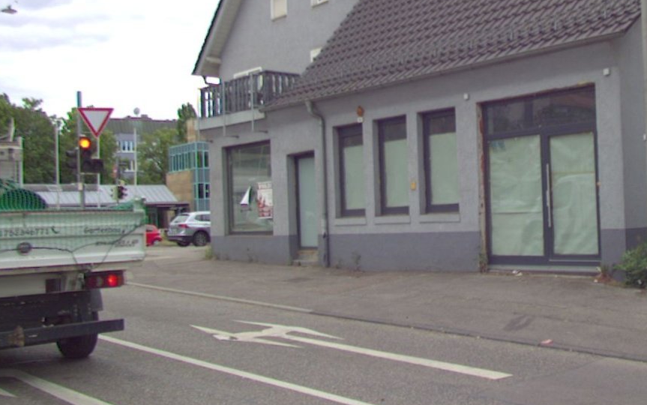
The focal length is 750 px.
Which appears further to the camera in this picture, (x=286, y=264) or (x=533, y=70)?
(x=286, y=264)

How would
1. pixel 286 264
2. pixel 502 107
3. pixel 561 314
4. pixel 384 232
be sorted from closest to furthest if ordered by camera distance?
1. pixel 561 314
2. pixel 502 107
3. pixel 384 232
4. pixel 286 264

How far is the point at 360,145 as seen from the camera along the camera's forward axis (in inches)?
648

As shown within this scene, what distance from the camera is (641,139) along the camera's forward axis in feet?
35.9

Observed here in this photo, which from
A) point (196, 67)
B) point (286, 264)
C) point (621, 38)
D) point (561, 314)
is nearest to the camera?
point (561, 314)

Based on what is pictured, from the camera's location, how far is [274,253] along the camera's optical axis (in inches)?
693

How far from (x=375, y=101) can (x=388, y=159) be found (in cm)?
114

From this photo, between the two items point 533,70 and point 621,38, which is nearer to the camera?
point 621,38

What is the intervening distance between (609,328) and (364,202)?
7.73 metres

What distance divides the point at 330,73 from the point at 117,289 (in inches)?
419

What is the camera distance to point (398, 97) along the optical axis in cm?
1404

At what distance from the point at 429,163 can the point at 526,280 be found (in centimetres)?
303

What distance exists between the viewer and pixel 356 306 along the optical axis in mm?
11256

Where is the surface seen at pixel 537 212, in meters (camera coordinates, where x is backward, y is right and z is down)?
(-12.05, 3.55, 0.16)

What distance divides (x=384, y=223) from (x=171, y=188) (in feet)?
203

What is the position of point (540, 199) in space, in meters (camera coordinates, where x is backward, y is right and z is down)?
(-12.02, 3.60, -0.06)

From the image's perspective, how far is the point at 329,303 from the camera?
11913 millimetres

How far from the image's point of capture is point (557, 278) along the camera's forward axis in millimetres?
11561

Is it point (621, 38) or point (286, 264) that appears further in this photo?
point (286, 264)

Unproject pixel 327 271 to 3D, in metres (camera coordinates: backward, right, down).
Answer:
(-15.94, 0.13, 1.42)

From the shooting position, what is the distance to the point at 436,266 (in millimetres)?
13528

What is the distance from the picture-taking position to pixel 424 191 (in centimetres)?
1392

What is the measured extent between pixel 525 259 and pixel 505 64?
10.5 ft
